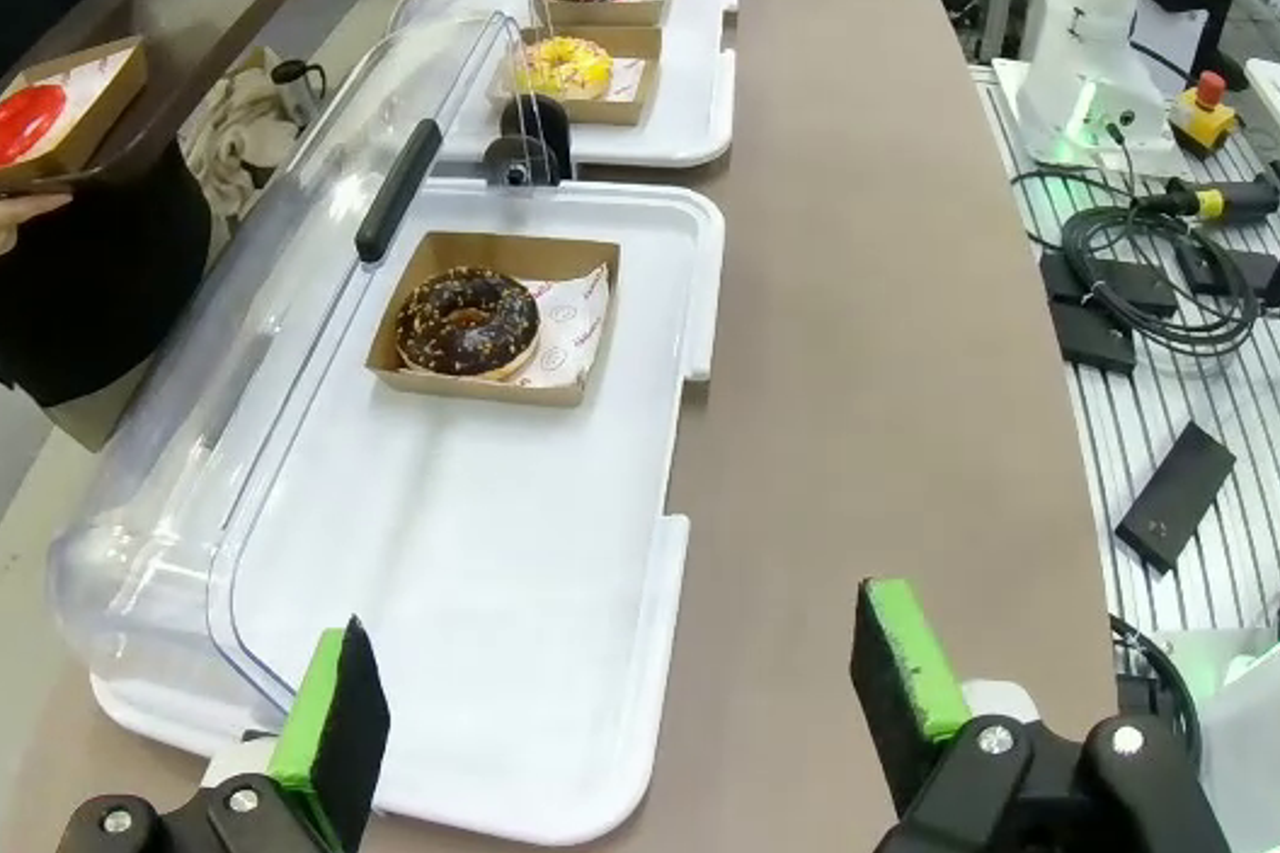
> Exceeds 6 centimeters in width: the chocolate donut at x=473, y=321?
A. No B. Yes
B
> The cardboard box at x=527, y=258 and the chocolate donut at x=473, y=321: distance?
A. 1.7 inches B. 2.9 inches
B
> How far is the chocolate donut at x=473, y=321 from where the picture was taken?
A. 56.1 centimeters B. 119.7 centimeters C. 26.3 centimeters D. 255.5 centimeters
A
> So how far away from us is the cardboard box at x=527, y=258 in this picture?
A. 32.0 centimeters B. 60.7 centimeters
B
